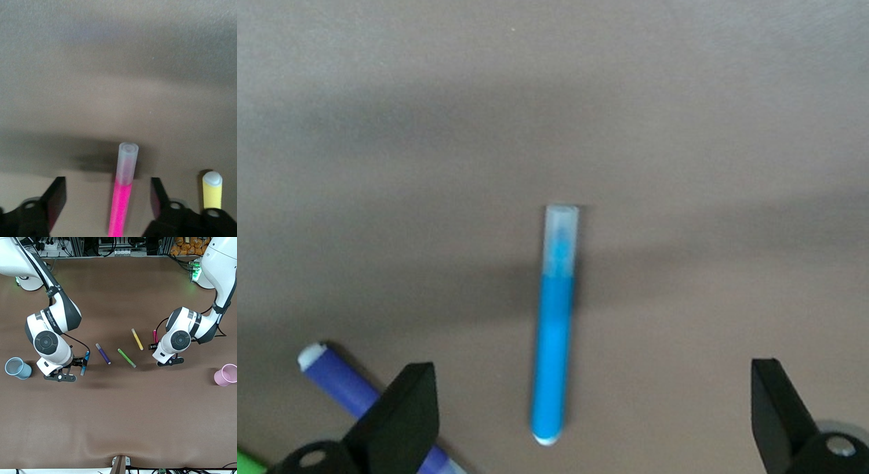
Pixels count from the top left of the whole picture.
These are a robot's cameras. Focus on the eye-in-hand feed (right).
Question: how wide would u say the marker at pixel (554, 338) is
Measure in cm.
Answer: ~1.8 cm.

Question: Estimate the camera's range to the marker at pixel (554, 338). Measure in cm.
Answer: ~27.4 cm.

